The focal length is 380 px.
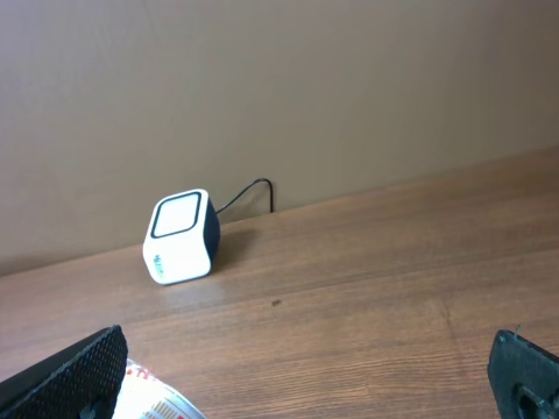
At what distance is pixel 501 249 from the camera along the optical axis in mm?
386

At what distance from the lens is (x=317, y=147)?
1.981ft

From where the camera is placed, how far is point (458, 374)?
277mm

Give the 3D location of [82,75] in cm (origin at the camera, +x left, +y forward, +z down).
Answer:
(30.0, 59.5, -20.5)

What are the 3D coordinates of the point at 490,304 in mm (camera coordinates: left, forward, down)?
(-191, 326, 86)

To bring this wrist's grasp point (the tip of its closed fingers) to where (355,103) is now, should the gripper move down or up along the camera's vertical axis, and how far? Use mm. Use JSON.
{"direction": "up", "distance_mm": 196}

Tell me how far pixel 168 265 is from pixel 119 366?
1.453ft

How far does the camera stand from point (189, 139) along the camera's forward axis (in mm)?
621

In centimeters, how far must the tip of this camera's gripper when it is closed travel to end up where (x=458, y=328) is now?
27.3

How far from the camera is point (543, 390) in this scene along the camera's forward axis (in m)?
0.070

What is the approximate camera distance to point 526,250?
37.2 centimetres

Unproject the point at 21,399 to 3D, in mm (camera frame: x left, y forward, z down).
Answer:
(42, 65, 31)

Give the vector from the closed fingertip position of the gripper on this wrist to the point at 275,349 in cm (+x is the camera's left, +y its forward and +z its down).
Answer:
(1.0, 26.7, 9.9)

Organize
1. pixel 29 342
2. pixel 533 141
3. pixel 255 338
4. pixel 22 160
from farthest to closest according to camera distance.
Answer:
pixel 22 160 > pixel 533 141 > pixel 29 342 > pixel 255 338

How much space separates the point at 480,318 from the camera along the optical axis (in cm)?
31.5

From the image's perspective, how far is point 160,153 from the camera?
25.12 inches

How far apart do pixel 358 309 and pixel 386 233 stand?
0.468 ft

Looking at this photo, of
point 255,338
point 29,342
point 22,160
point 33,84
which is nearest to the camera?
point 255,338

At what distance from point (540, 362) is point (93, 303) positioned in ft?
1.943

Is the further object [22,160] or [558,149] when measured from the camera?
[22,160]

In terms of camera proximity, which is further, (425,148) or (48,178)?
(48,178)

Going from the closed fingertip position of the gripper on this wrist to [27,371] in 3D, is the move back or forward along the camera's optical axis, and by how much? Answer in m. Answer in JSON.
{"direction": "back", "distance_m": 0.023}

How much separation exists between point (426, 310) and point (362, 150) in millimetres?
315

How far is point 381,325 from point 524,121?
0.423 meters

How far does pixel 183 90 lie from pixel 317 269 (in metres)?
0.345

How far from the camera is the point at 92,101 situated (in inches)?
24.09
